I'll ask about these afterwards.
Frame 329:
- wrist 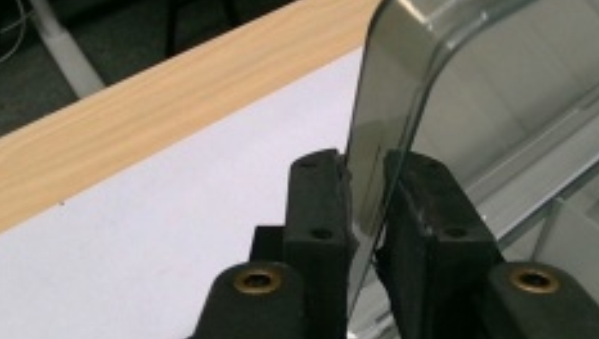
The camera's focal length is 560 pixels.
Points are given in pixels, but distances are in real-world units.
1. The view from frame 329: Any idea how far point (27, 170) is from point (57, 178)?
2.1cm.
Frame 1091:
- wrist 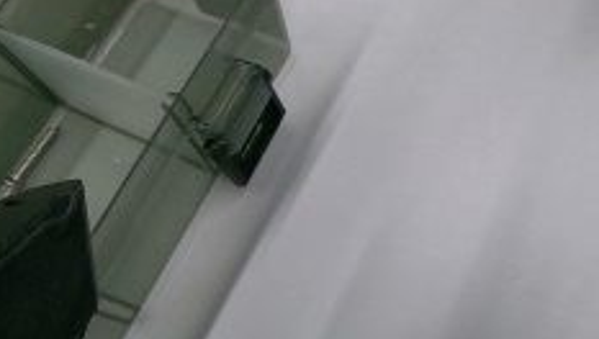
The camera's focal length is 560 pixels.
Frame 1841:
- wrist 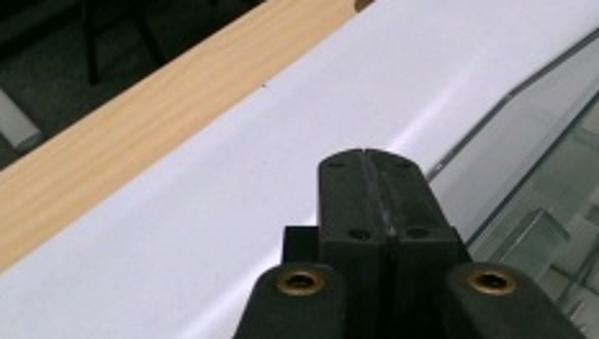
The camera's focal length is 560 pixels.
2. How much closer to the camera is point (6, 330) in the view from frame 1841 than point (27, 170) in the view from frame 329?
4.7cm.
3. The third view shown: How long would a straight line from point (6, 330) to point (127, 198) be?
9.1cm.
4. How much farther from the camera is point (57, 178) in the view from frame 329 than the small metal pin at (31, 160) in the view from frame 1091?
13.8cm.
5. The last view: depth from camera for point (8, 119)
139.1cm.
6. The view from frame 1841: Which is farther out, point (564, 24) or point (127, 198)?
Point (564, 24).
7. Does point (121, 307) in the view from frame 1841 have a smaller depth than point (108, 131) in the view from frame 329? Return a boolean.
True
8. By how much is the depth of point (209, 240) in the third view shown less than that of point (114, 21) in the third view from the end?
132.6cm.
